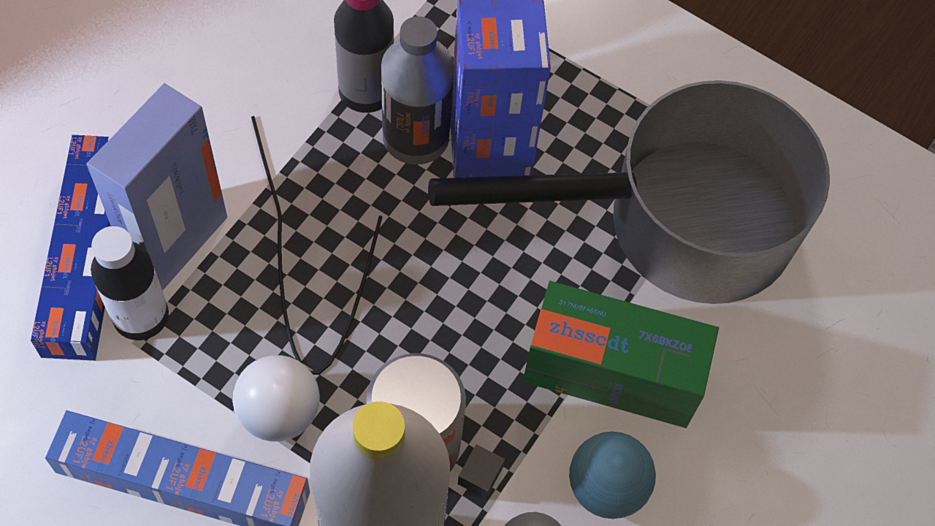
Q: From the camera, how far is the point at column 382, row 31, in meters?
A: 1.150 m
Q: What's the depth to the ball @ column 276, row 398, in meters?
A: 1.046 m
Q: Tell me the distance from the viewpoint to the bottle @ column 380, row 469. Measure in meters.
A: 0.799 m
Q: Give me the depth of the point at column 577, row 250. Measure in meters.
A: 1.191 m
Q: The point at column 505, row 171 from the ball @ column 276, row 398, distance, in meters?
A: 0.294 m
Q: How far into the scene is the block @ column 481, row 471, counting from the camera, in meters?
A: 1.074 m
